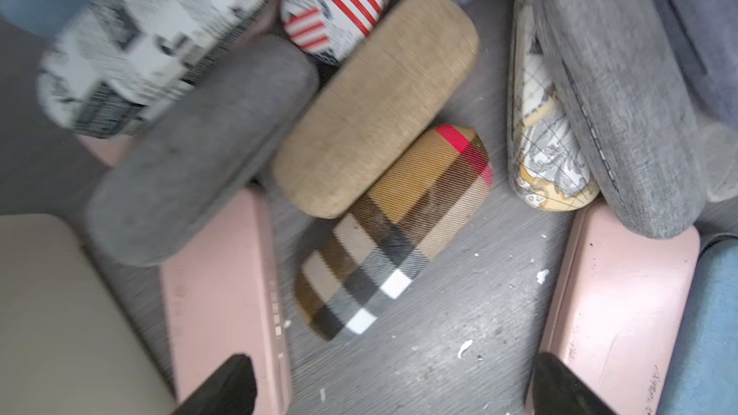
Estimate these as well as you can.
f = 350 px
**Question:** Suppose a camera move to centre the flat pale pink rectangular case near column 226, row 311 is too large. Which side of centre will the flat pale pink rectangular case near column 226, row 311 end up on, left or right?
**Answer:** Right.

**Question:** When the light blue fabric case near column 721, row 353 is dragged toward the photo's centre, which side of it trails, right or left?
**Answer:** Right.

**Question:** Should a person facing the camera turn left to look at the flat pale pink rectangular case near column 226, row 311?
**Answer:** No.

